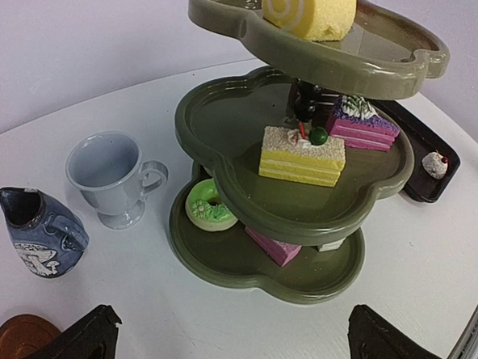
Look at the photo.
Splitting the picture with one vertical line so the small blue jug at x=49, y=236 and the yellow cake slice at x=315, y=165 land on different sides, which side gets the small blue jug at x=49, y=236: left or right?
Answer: left
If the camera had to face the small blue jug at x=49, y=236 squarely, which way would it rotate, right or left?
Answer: left
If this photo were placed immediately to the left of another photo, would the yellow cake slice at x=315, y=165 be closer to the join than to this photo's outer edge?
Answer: yes
